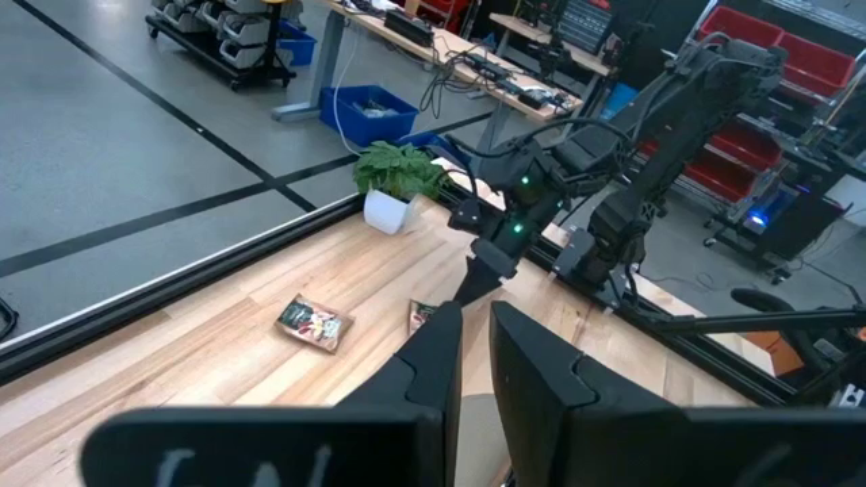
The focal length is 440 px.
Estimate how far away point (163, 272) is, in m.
1.55
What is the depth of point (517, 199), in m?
0.53
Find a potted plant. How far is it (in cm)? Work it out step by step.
Pixel: (398, 175)
Endpoints: (364, 209), (422, 151)
Size in pixels = sqrt((422 - 364)^2 + (209 - 151)^2) = 82 px
True size ≈ 12.5 cm
Distance = focal length * true size / size in pixels = 440 * 12.5 / 82 = 67.1 cm
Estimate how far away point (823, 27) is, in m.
3.43
